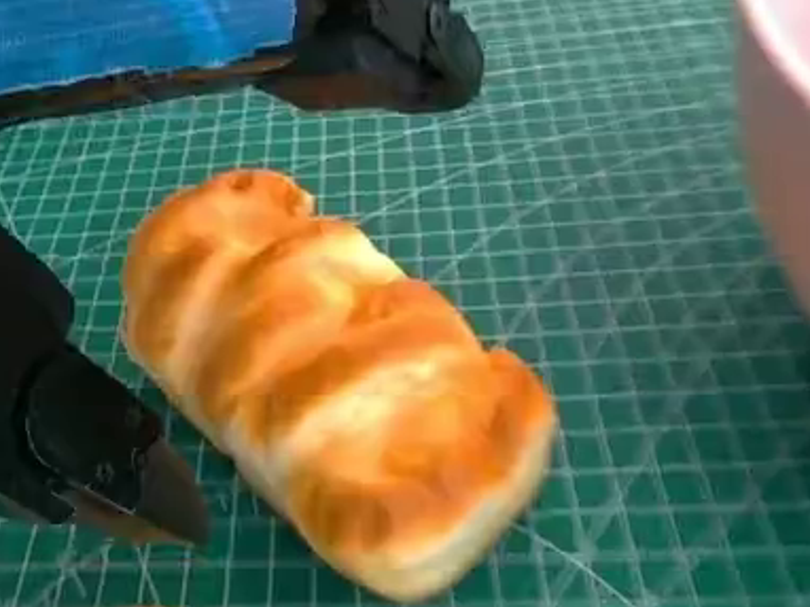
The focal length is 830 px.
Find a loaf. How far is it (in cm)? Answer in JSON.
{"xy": [327, 376], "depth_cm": 16.4}
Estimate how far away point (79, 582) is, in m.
0.18
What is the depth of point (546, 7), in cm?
32.6
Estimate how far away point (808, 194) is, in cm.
13.5
